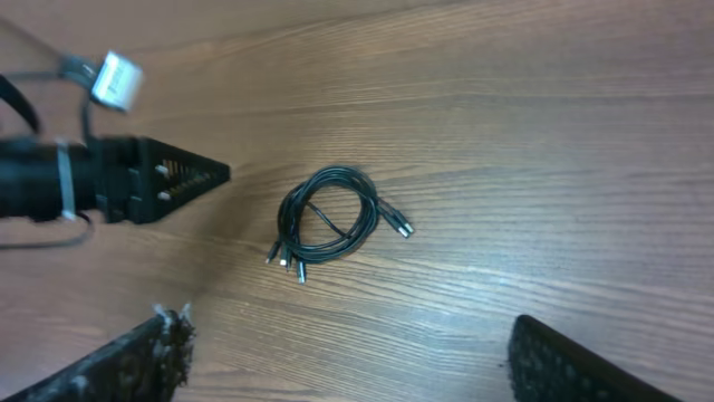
(1) I need the depth offset of point (23, 230) relative to point (55, 351), please.
Solution: Depth difference is 5.2 inches.
(2) I need the depth offset of point (260, 121) relative to point (345, 331), please.
Solution: Depth difference is 6.0 inches.
(3) I need the depth offset of point (311, 85) relative to point (105, 185), please.
Solution: Depth difference is 11.4 inches.
(4) Give me the depth of point (350, 80).
Solution: Roughly 21.4 inches from the viewpoint.
(5) Estimate how far point (350, 80) lies from point (23, 230) in the physical scene.
Solution: That's roughly 28.3 inches.
(6) Any idea how far point (260, 121) is from point (105, 185)?
Solution: That's roughly 12.9 inches.
